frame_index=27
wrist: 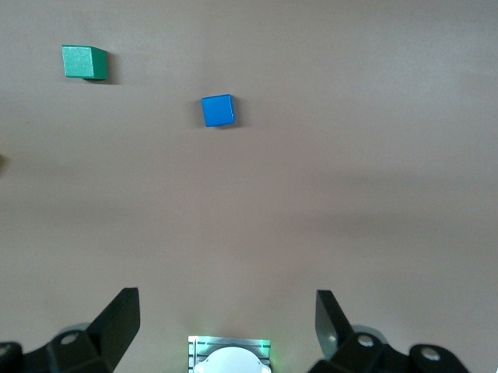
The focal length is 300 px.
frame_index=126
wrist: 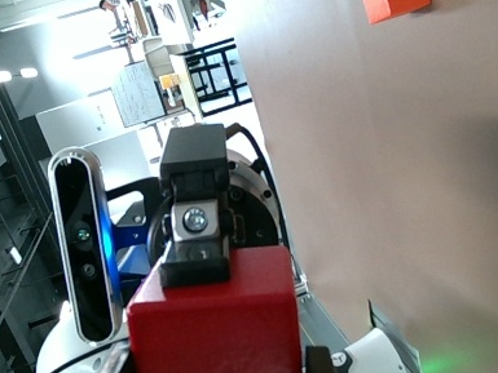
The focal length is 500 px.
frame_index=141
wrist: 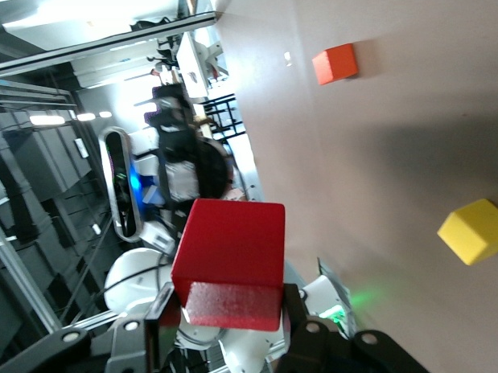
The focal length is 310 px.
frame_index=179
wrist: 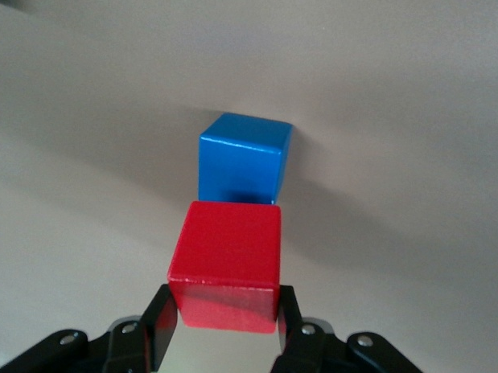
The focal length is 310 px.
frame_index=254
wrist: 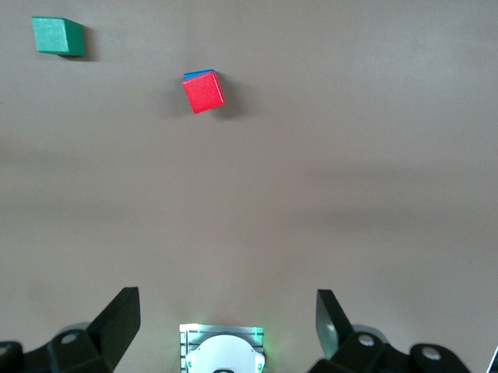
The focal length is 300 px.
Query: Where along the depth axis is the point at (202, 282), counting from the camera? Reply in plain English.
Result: Roughly 66 cm from the viewpoint.
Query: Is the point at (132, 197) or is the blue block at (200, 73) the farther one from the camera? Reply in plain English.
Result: The point at (132, 197) lies farther out.
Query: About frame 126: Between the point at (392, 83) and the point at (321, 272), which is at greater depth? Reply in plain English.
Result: It's the point at (321, 272).
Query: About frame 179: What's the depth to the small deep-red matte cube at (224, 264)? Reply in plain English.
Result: Roughly 14 cm from the viewpoint.
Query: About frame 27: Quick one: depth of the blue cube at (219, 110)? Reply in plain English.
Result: Approximately 51 cm.
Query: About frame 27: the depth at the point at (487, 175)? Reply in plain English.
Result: 60 cm, roughly.
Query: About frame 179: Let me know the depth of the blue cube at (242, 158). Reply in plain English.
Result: Depth: 18 cm.
